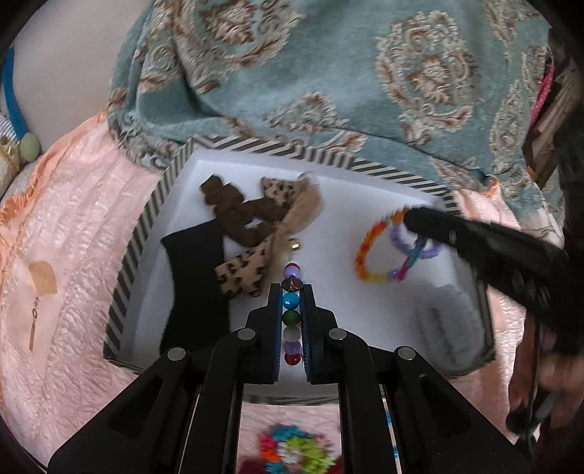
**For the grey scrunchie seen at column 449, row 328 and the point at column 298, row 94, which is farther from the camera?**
the point at column 298, row 94

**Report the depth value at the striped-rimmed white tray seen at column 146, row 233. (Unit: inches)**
6.2 in

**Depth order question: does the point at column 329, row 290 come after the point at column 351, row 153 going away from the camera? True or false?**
false

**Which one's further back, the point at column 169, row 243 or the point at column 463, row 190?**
the point at column 463, row 190

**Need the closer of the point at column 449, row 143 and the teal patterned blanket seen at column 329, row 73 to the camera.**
the teal patterned blanket seen at column 329, row 73

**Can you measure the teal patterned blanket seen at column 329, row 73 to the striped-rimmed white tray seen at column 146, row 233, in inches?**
11.2 in

